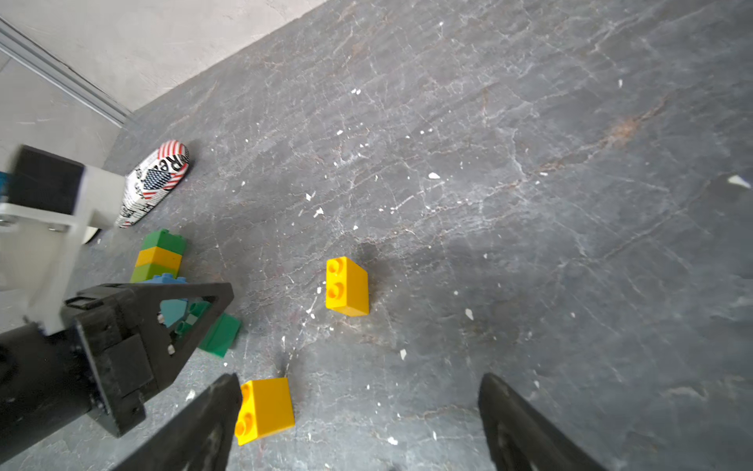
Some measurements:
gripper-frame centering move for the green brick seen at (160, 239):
237 millimetres to the left, 53 millimetres down.
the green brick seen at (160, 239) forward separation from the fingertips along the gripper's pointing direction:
208 millimetres.
